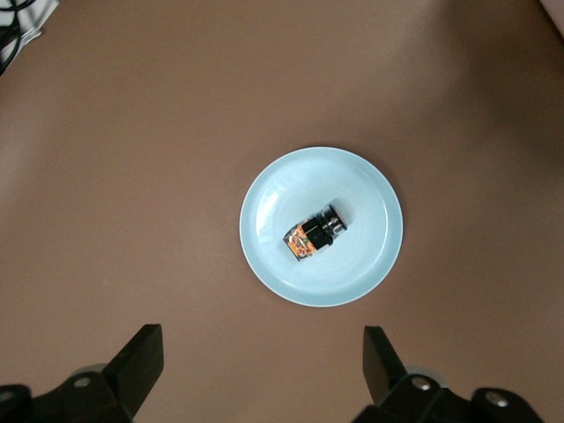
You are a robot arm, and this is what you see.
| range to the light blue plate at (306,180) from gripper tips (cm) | 25.3 |
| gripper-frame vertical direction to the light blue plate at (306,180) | up |
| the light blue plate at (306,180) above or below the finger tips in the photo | above |
